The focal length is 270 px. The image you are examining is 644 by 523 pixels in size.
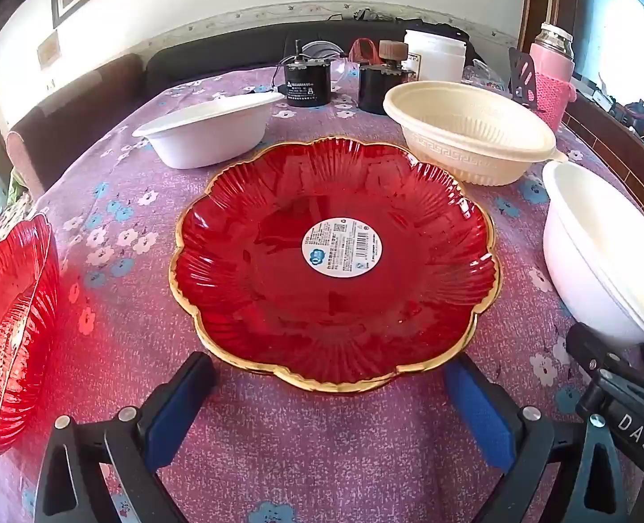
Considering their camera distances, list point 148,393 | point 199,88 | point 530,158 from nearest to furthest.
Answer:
point 148,393 < point 530,158 < point 199,88

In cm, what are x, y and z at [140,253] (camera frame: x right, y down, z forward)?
(-12.2, -0.7, 15.5)

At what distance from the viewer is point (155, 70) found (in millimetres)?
1013

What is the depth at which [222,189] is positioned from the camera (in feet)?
0.508

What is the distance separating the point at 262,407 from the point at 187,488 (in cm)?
5.3

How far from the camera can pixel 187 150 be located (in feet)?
0.561

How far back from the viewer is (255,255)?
0.148 meters

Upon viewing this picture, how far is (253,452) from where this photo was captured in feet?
0.283

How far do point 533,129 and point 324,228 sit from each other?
209 millimetres

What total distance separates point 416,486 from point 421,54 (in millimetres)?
392

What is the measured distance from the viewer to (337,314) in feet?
0.409

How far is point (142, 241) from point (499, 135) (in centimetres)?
31.5

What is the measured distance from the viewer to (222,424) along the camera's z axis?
9.3cm

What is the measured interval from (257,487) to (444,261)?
0.138m

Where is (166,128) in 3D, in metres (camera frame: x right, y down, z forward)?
(-0.102, -0.088, 0.143)

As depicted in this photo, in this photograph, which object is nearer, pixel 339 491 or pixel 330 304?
pixel 339 491

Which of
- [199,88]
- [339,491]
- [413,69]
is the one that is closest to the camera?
[339,491]

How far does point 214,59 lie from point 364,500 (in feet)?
5.190

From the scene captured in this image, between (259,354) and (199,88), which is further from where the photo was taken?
(199,88)

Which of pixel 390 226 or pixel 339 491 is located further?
pixel 390 226

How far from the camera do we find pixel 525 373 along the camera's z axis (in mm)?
99

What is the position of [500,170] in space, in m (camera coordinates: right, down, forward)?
(0.119, -0.063, 0.148)

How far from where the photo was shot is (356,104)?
0.301 metres
